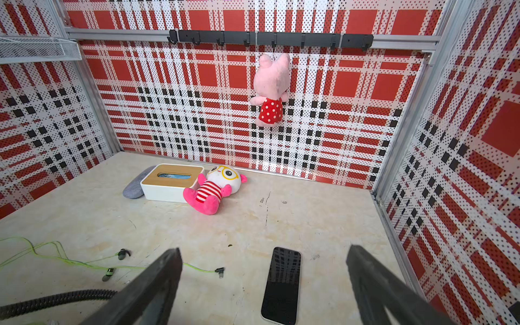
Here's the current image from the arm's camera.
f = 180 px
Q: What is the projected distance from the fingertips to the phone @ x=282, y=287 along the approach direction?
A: About 17.8 centimetres, forward only.
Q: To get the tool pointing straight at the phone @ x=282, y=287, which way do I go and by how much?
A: You'd go 4.3 centimetres to the right and 32.3 centimetres down.
